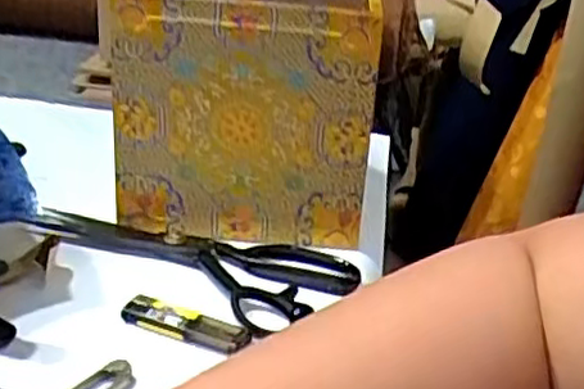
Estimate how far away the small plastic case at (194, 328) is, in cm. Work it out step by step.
Edge pixels: (124, 305), (246, 344)
Actual size: about 8.0 cm
Size in pixels = sqrt((246 - 124)^2 + (344 - 305)^2) = 128 px
Focal length: about 820 px
Depth = focal length * actual size / size in pixels = 820 * 8.0 / 128 = 51.2 cm
